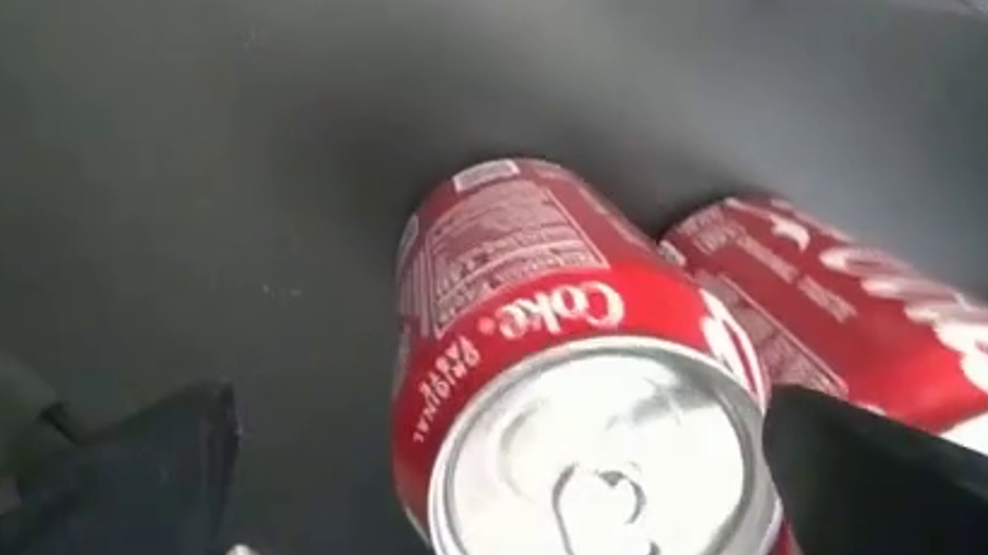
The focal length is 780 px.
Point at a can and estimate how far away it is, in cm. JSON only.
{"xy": [587, 496], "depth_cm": 12.0}
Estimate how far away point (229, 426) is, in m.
0.107
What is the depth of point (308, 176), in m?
0.225
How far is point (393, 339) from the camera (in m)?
0.240
